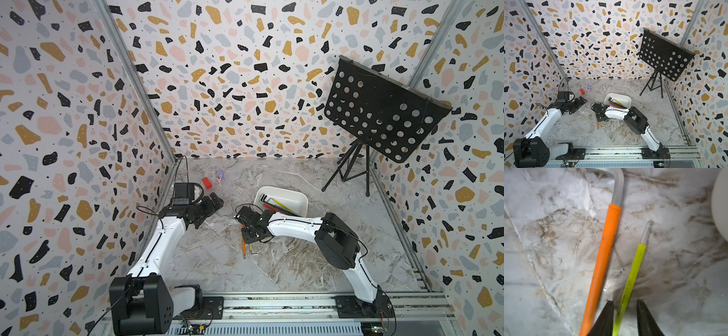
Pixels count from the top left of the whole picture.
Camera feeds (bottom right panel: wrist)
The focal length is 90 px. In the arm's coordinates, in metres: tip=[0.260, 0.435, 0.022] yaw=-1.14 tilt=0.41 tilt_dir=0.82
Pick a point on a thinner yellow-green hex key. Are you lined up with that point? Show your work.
Thinner yellow-green hex key: pixel (633, 272)
Where the gripper would land: (626, 305)
Gap right in the picture ≈ 0.007 m
Gap up in the picture ≈ 0.032 m
Picture right, in the arm's axes = (cos(yaw), sin(yaw)) = (cos(-1.14), sin(-1.14)) = (0.418, -0.909)
Picture up, in the arm's axes = (-sin(yaw), cos(yaw)) = (0.909, 0.418)
Move = gap right × picture right + gap up × picture up = 0.007 × (0.418, -0.909) + 0.032 × (0.909, 0.418) = (0.032, 0.007) m
Target = tip + move = (0.260, 0.435) + (0.032, 0.007) = (0.292, 0.442) m
Length of the move = √(0.032² + 0.007²) = 0.033 m
Lined up (within 0.02 m)? 0.033 ≥ 0.02, so no
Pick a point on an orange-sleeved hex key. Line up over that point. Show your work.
Orange-sleeved hex key: pixel (605, 255)
Where the gripper would land: (626, 305)
Gap right in the picture ≈ -0.018 m
Gap up in the picture ≈ 0.048 m
Picture right, in the arm's axes = (cos(yaw), sin(yaw)) = (cos(-1.14), sin(-1.14)) = (0.418, -0.909)
Picture up, in the arm's axes = (-sin(yaw), cos(yaw)) = (0.909, 0.418)
Move = gap right × picture right + gap up × picture up = -0.018 × (0.418, -0.909) + 0.048 × (0.909, 0.418) = (0.036, 0.036) m
Target = tip + move = (0.260, 0.435) + (0.036, 0.036) = (0.296, 0.471) m
Length of the move = √(0.036² + 0.036²) = 0.051 m
Lined up to begin with (within 0.02 m)? 0.051 ≥ 0.02, so no
